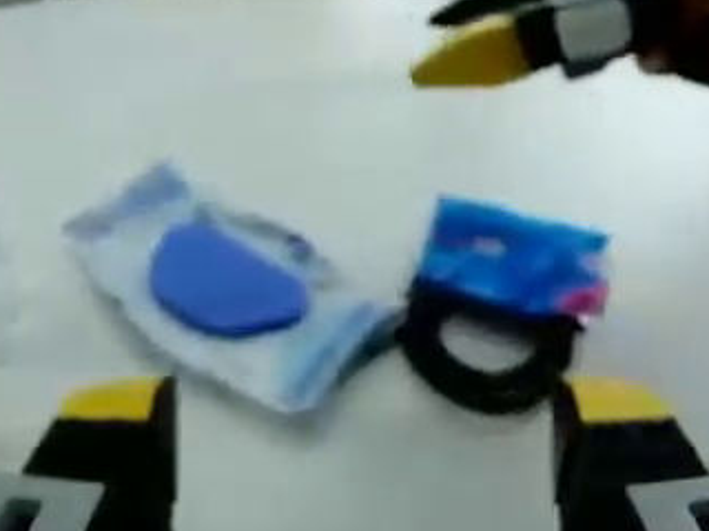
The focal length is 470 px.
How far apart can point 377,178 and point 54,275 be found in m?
0.272

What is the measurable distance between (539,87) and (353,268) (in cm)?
54.5

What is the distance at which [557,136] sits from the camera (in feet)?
1.775

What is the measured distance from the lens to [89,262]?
0.261 metres

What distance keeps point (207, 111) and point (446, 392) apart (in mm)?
361

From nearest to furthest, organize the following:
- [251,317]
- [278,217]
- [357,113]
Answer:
[251,317], [278,217], [357,113]

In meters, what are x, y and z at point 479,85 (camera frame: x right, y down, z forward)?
(0.054, -0.076, 0.186)

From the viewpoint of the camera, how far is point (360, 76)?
577 millimetres

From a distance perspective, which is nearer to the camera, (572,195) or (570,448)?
(570,448)

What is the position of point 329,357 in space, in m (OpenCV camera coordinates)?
(-0.013, 0.047, 0.238)

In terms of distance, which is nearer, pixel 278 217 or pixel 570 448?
pixel 570 448

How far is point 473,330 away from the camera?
0.955 feet

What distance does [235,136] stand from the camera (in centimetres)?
42.0

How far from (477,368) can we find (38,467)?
0.239 meters

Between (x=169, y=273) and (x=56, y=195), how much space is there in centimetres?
14.4

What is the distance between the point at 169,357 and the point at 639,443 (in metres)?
0.229

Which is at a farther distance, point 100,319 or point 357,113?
point 357,113

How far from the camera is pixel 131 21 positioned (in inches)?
25.39

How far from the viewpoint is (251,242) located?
31.3cm

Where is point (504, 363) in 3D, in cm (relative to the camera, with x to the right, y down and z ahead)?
(9.0, 6.2, 27.3)

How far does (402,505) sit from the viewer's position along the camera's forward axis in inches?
8.07

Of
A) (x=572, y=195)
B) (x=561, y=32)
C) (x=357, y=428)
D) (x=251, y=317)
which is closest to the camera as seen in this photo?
(x=561, y=32)

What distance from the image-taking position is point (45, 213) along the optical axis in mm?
302
